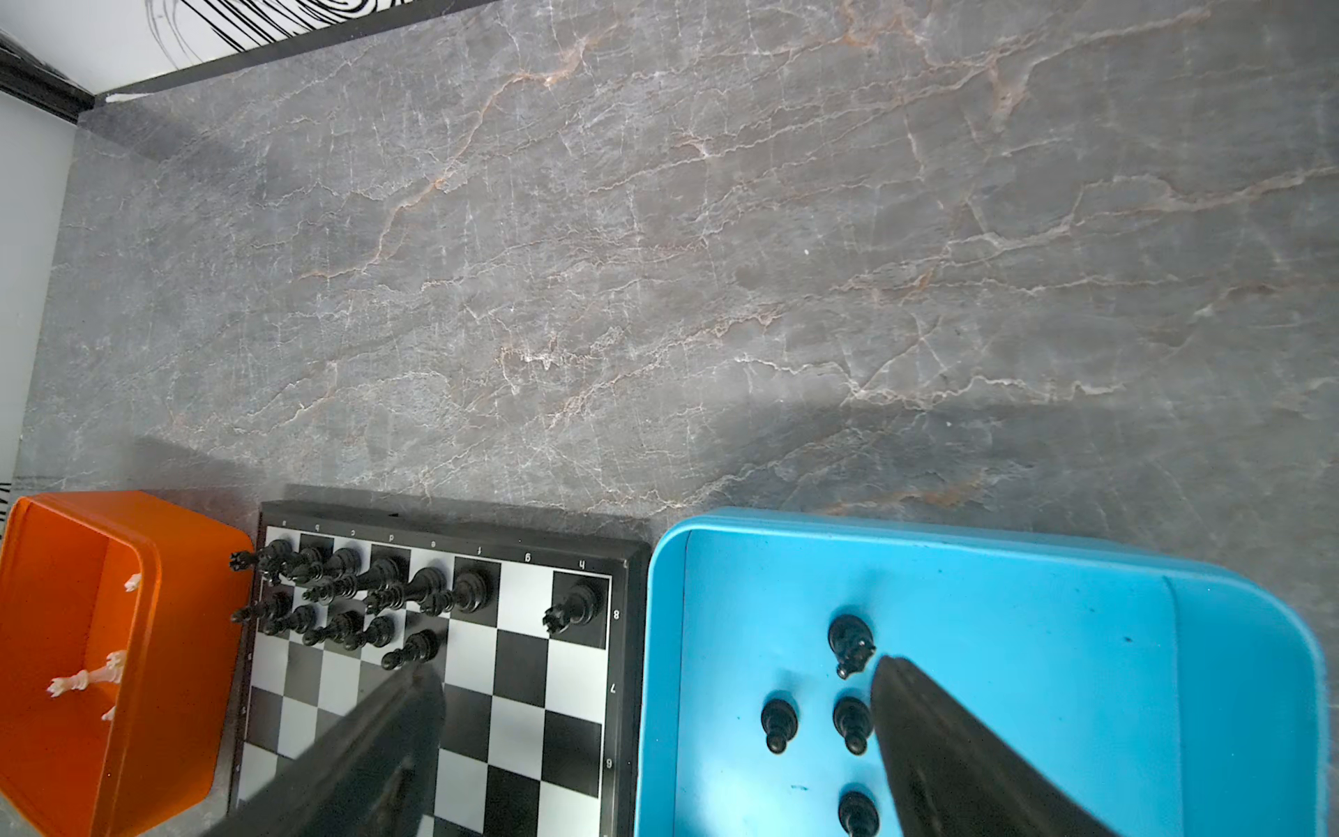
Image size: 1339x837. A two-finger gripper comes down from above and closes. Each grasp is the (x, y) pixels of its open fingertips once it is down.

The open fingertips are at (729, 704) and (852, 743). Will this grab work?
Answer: No

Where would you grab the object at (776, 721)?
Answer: [[772, 757], [789, 678]]

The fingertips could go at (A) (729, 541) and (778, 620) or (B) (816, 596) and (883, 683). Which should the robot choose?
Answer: B

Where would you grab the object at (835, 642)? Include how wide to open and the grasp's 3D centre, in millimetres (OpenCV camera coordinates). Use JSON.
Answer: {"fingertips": [[823, 602], [879, 674]], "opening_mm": 33, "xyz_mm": [83, 87, 197]}

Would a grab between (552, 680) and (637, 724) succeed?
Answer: No

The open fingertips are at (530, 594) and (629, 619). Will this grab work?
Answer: Yes

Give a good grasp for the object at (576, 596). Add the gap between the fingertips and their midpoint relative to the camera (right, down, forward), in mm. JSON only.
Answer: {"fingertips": [[573, 645], [577, 571]], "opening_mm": 32, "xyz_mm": [-37, 86, 224]}

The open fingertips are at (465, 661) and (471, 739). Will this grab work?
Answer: No

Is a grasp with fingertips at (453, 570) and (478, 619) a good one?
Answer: Yes

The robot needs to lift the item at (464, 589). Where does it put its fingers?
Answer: [[453, 559], [483, 626]]

